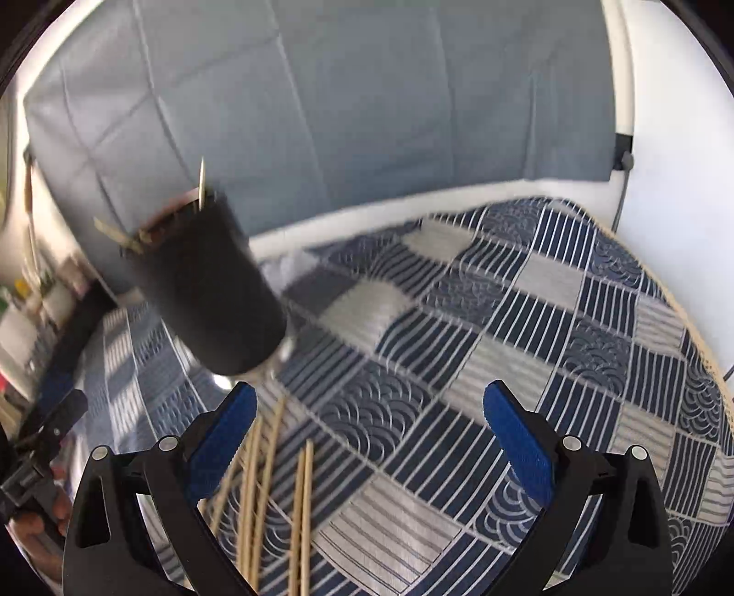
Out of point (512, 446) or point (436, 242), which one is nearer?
point (512, 446)

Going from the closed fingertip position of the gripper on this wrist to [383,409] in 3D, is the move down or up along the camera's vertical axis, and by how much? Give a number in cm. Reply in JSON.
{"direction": "down", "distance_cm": 4.4}

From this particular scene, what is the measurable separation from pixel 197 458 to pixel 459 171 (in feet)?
1.549

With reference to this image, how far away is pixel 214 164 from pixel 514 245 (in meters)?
0.441

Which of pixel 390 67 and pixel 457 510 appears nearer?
pixel 457 510

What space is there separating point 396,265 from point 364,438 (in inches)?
7.84

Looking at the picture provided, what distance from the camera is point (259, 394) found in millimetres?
239

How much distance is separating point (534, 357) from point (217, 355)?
0.908 feet

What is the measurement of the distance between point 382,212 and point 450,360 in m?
0.274

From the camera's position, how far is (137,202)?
13.96 inches

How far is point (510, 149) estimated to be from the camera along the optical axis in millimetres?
373

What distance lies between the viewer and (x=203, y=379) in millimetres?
262

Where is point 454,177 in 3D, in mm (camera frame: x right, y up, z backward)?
(144, 208, -409)

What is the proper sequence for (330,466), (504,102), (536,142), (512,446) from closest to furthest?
(512,446)
(330,466)
(504,102)
(536,142)

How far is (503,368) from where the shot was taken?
20.8cm

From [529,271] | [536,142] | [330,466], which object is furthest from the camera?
[536,142]

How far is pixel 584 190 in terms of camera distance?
419mm

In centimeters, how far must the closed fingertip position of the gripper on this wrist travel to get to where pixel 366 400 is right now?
9.6

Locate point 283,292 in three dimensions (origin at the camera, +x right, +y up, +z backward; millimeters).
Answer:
(-101, 15, -335)

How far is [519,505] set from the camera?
0.131 meters

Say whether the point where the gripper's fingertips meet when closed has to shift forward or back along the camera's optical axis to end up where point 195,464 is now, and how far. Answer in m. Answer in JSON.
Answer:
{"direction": "back", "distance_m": 0.068}

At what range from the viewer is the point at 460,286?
283mm

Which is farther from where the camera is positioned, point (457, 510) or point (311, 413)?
point (311, 413)

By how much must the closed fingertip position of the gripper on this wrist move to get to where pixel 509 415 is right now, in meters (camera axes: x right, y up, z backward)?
(0.050, -0.003, 0.043)

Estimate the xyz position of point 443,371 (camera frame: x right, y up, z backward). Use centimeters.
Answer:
(6.3, -5.4, -22.1)

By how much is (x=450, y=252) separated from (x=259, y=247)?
302 mm

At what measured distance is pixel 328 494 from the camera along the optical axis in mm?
166
